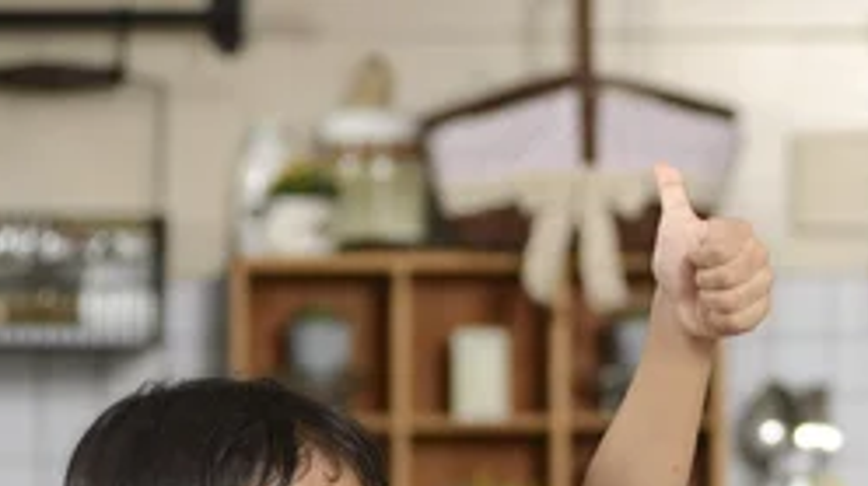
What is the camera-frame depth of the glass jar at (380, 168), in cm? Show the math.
Edge pixels: (363, 108), (387, 246)
Actual size across the line of sight ≈ 16.0 cm
Size in the image = √((387 - 363)² + (246 - 108)²) = 140 px
Focal length ≈ 4520 px
Distance from the camera = focal length · actual size / size in the image = 4520 · 16.0 / 140 = 516.6 cm
